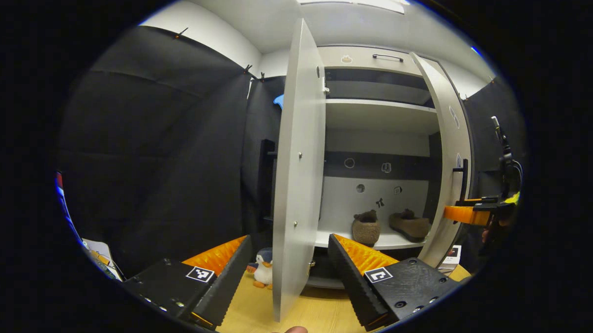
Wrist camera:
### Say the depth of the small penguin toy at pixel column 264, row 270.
Around 53.3 cm.

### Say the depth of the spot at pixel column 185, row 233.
Around 56.7 cm.

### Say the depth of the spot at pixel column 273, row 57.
Around 129.4 cm.

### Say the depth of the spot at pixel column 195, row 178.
Around 64.2 cm.

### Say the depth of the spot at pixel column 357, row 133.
Around 63.2 cm.

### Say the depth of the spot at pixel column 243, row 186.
Around 90.0 cm.

